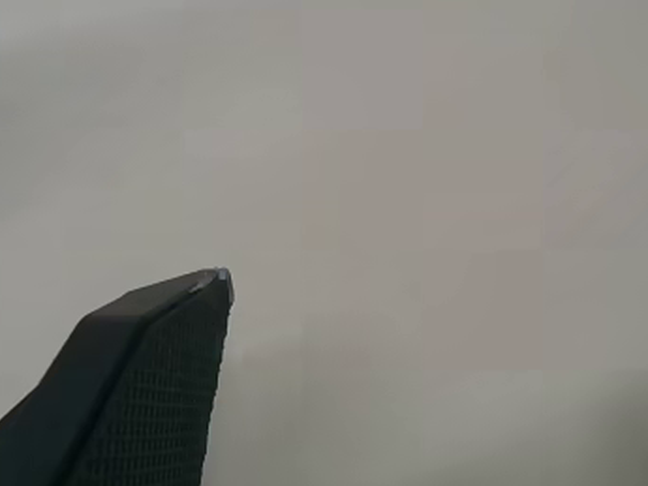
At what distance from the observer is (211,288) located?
9.6cm

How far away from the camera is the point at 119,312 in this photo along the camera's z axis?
0.080 m

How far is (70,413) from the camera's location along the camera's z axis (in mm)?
67

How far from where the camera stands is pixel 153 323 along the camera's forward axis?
79 mm
